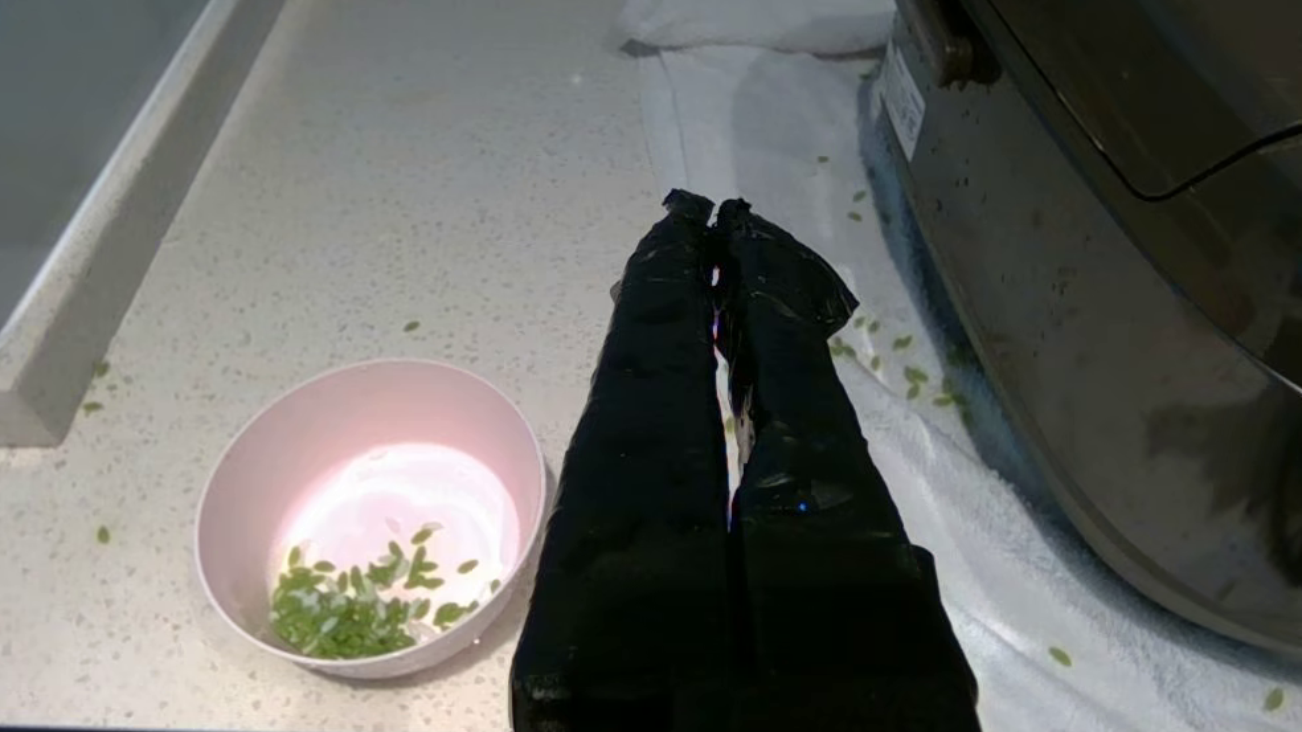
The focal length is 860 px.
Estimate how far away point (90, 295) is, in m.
0.383
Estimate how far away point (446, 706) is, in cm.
29.2
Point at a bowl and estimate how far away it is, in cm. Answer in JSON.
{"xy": [388, 454], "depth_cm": 35.0}
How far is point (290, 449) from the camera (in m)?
0.329
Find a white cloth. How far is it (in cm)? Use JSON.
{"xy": [758, 110], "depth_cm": 51.6}
